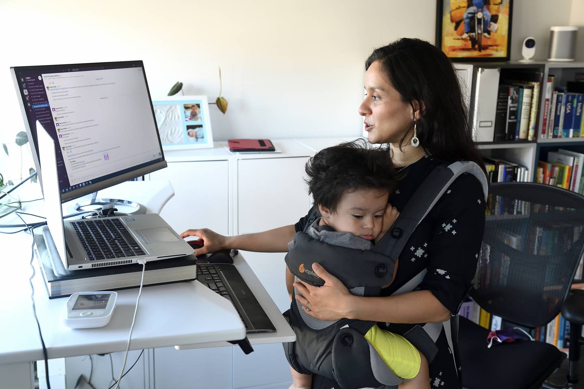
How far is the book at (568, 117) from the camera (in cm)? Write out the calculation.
Edge pixels: (571, 92), (566, 137)
True size ≈ 23.1 cm
Apparent size = √((571 − 566)² + (137 − 92)²) = 45 px
Focal length ≈ 550 px
Depth = focal length × true size / apparent size = 550 × 23.1 / 45 = 282.3 cm
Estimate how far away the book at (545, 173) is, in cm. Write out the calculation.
Edge pixels: (544, 162), (543, 183)
True size ≈ 11.5 cm
Apparent size = √((544 − 543)² + (183 − 162)²) = 21 px
Depth = focal length × true size / apparent size = 550 × 11.5 / 21 = 301.2 cm
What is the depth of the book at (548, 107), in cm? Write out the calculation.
Edge pixels: (550, 75), (543, 138)
True size ≈ 31.7 cm
Apparent size = √((550 − 543)² + (138 − 75)²) = 63 px
Depth = focal length × true size / apparent size = 550 × 31.7 / 63 = 276.7 cm
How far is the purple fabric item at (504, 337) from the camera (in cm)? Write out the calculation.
Edge pixels: (486, 345), (522, 336)
True size ≈ 11.8 cm
Apparent size = √((522 − 486)² + (345 − 336)²) = 37 px
Depth = focal length × true size / apparent size = 550 × 11.8 / 37 = 175.4 cm
